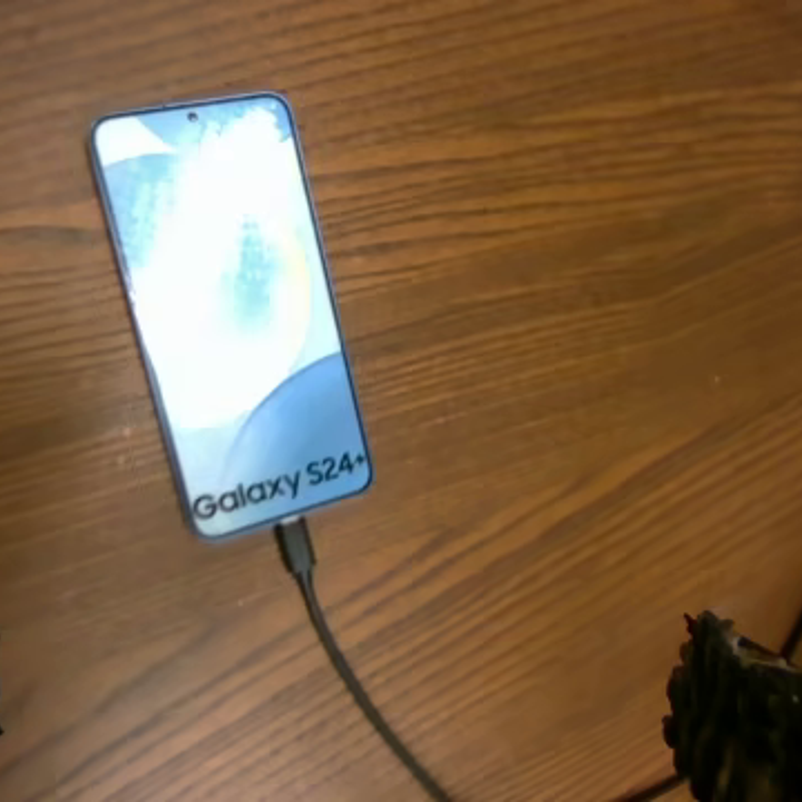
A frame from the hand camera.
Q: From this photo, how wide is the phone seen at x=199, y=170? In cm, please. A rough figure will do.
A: 7
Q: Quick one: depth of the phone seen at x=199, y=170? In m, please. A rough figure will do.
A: 0.26
